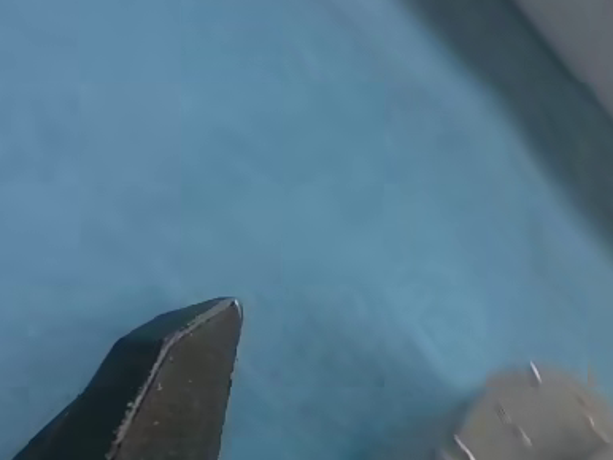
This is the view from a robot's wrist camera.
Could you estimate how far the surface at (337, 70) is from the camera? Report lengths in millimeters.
Maybe 205 mm.

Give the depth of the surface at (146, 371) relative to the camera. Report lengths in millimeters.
Somewhere near 72 mm.

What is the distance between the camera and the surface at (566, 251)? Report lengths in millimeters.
246 mm, roughly.

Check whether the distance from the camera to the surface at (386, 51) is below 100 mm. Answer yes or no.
no

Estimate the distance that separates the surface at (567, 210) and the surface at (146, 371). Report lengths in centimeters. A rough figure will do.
It's about 24 cm.

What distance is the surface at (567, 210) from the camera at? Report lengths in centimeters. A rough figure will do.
27 cm.

